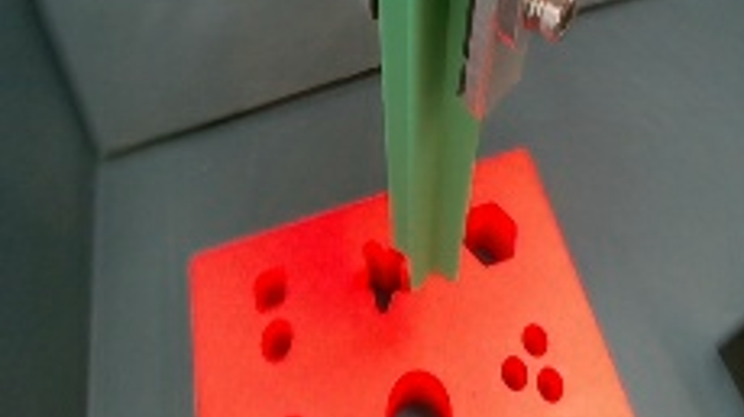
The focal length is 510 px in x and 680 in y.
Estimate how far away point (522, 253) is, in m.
0.318
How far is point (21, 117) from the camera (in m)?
0.336
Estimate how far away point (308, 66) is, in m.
0.429
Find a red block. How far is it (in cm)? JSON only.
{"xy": [312, 331], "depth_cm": 29.5}
